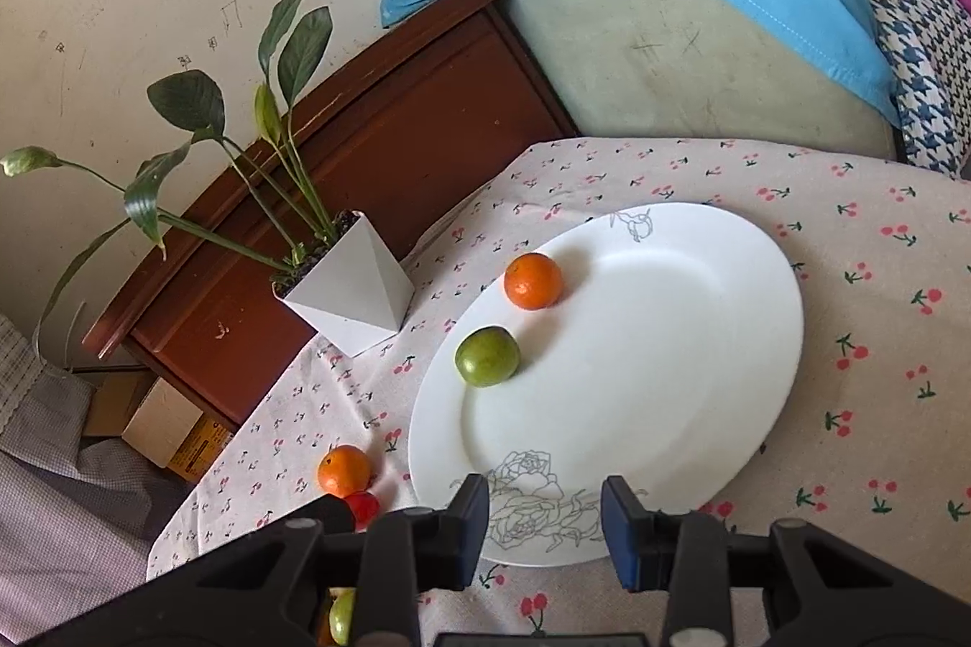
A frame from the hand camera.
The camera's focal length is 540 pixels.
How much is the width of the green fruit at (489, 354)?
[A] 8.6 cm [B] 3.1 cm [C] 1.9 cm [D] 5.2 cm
B
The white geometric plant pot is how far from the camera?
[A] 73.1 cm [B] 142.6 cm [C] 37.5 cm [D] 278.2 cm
C
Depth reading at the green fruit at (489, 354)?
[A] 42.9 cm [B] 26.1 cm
B
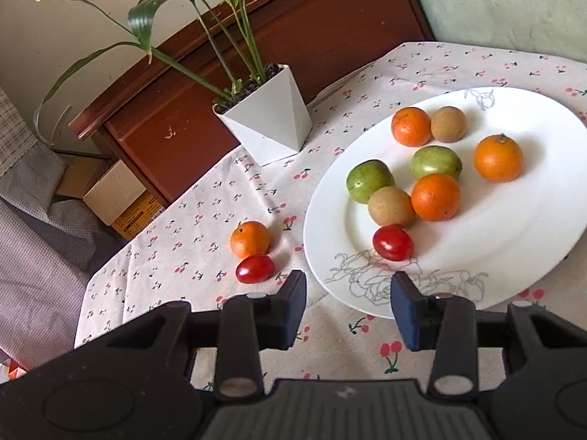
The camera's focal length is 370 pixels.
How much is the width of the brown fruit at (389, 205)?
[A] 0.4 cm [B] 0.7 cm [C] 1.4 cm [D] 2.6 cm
D
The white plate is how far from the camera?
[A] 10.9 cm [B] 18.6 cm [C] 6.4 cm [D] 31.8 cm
B
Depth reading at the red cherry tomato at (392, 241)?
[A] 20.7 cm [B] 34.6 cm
A
